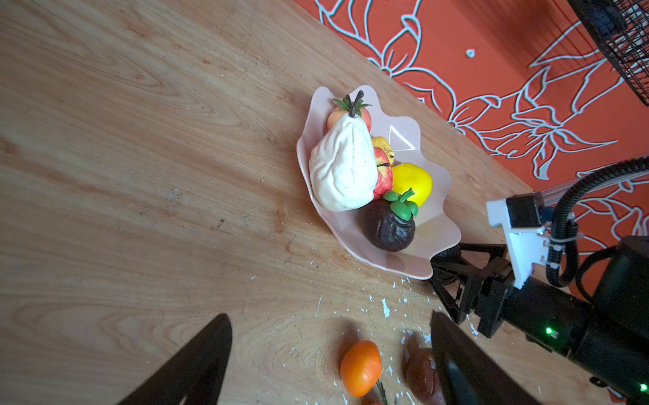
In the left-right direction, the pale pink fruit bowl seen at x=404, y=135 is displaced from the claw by 12.2 centimeters to the right.
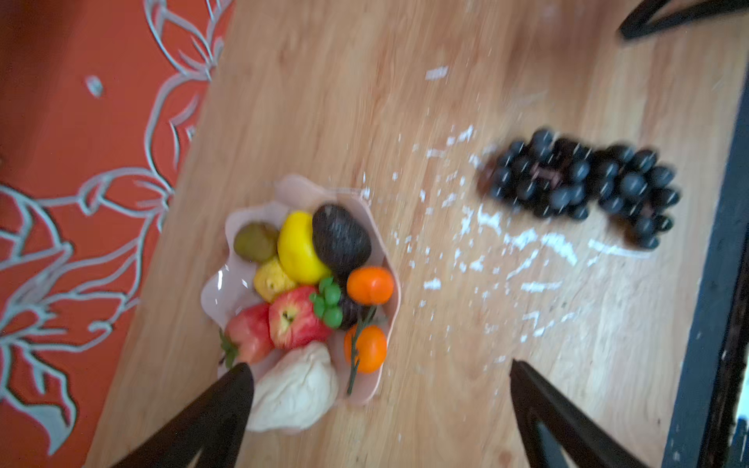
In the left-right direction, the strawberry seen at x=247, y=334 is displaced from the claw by 14.4 centimeters to the left.
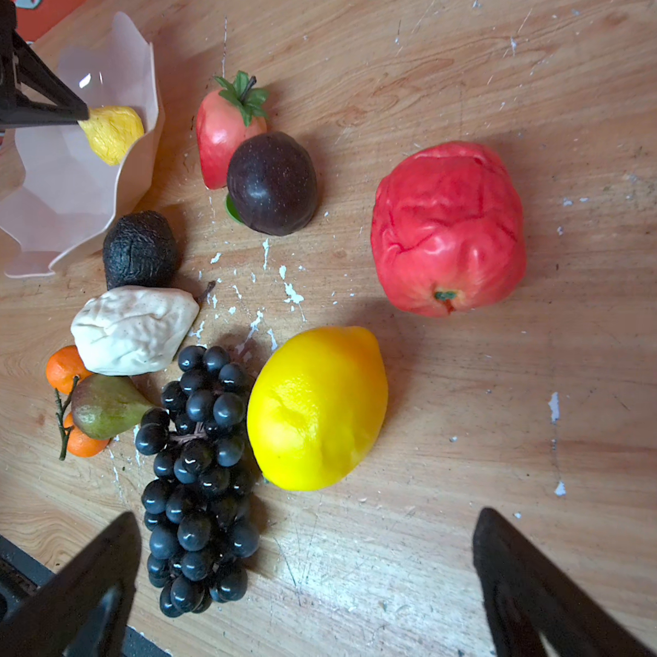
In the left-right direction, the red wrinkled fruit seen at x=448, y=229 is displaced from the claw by 5.4 centimeters to the right.
